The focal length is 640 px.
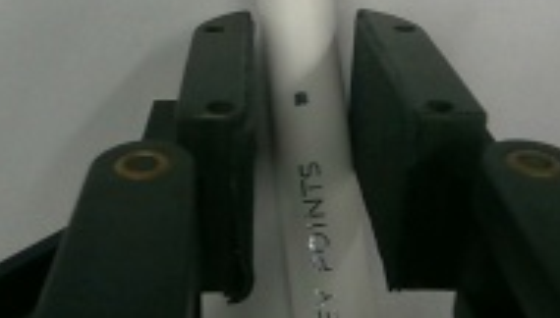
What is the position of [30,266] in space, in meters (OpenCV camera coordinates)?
(-0.027, 0.011, 0.069)

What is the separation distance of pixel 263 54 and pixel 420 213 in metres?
0.036

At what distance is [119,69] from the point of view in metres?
0.110

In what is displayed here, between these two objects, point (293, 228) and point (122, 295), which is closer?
point (122, 295)

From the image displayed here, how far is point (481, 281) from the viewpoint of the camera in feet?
0.243

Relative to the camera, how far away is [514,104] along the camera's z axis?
0.114 meters

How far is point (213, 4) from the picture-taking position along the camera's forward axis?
0.361ft

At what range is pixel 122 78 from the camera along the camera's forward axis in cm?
11.0

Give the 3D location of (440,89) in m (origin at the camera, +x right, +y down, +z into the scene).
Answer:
(0.020, -0.009, 0.078)

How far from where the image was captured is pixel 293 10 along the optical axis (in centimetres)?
9.4

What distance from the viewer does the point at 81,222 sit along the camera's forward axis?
63 mm

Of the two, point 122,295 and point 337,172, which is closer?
point 122,295

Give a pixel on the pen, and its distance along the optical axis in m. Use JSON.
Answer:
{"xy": [293, 19], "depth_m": 0.093}

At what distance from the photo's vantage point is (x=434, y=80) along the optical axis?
0.080 metres

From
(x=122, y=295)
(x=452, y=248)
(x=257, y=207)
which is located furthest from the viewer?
(x=257, y=207)

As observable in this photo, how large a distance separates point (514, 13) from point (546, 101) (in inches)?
0.66
